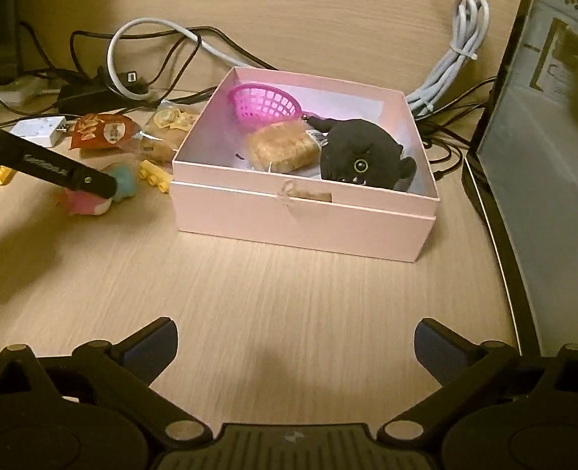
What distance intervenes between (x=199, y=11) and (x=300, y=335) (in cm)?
39.0

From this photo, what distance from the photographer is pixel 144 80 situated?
0.46 metres

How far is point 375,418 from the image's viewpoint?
20.6cm

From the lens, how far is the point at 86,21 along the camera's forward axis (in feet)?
1.32

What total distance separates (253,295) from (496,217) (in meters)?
0.23

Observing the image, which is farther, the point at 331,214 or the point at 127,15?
the point at 127,15

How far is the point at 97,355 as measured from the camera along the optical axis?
7.8 centimetres

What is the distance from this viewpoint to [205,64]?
0.44m

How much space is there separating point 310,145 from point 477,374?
11.77 inches

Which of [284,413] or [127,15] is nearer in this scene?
[284,413]

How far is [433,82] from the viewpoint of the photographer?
1.256ft

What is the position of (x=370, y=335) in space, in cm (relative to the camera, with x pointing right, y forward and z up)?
(5.6, 24.8, -6.9)

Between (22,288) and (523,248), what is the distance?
1.301 ft

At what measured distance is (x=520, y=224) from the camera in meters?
0.26

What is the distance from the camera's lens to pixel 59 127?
0.37 meters

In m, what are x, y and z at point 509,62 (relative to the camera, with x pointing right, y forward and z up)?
(0.217, 0.294, 0.172)

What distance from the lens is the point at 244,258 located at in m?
0.29

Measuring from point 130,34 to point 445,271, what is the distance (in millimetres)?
470

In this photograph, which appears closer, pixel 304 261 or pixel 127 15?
pixel 304 261

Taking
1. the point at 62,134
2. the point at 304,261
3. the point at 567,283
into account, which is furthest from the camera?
the point at 62,134

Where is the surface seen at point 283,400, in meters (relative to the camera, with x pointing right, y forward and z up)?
(-0.004, 0.211, -0.100)

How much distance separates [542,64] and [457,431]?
37.2 centimetres

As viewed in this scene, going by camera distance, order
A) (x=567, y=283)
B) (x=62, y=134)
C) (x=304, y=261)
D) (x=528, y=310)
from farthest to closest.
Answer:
(x=62, y=134) > (x=304, y=261) > (x=528, y=310) > (x=567, y=283)
